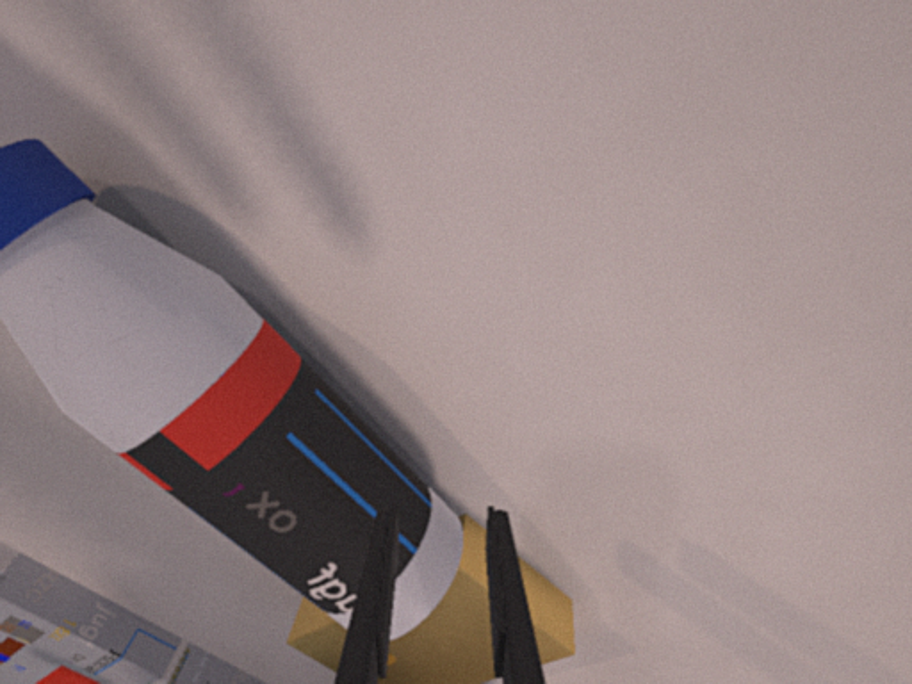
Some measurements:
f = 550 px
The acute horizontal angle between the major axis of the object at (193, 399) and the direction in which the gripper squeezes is 53 deg.
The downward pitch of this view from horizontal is 55 deg.
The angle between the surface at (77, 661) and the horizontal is 0 deg.
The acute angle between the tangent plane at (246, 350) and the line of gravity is 7 deg.
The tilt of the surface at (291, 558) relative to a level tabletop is 4 deg.
